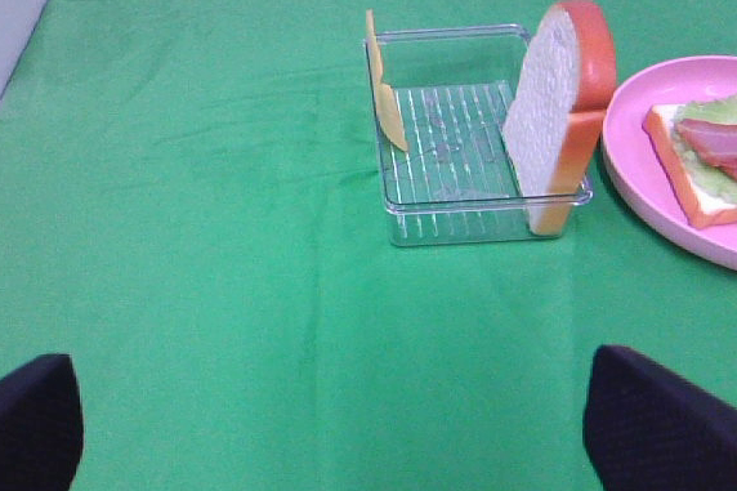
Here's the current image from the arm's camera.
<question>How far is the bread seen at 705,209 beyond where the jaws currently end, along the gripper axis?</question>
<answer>11.8 in</answer>
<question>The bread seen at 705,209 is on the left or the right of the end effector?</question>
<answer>right</answer>
